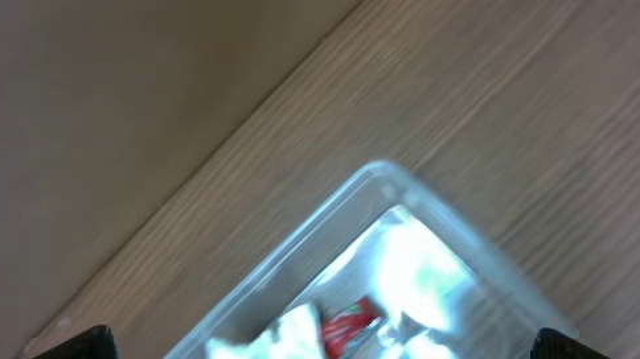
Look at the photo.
dist the surface at 573,33 to the surface at 191,143: 36.2 cm.
the surface at 359,107 to the surface at 497,49 dist: 13.5 cm.
sensor-to-surface at 497,49 distance: 39.0 cm.
the surface at 271,244 to the surface at 127,157 dist: 15.2 cm.
the surface at 271,244 depth estimate: 41.1 cm.
